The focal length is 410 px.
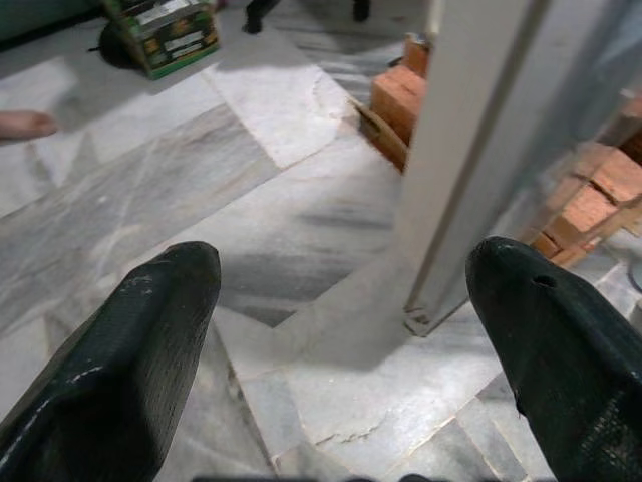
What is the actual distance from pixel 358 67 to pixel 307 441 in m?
0.956

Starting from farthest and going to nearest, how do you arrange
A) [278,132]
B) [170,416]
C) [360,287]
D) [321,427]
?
[278,132] > [360,287] > [321,427] > [170,416]

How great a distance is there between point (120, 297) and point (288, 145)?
981 millimetres

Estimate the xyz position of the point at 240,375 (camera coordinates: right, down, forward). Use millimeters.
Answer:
(-153, 247, 752)

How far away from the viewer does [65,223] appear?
3.104 feet

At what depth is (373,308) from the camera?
0.799m

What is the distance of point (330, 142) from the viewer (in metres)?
1.011

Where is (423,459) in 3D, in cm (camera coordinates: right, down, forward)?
(16.4, 35.7, 66.2)

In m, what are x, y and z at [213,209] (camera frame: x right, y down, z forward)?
(-0.253, -0.073, 0.935)

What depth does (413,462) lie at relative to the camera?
26.05 inches

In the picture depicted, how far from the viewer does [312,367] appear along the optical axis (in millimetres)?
750

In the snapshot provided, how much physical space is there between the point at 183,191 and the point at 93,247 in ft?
0.761

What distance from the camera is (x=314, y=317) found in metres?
0.797

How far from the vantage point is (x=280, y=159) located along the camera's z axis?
99.4 cm

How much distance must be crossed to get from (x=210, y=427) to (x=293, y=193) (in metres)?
0.510

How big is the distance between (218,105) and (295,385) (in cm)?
76.4

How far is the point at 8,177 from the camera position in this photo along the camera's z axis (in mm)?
1027

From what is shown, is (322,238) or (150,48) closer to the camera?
(322,238)

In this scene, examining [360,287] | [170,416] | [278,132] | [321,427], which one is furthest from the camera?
[278,132]

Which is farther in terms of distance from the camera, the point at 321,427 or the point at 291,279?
the point at 291,279

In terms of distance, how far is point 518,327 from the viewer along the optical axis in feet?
0.265

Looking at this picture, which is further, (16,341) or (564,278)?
(16,341)

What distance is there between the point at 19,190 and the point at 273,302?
724mm
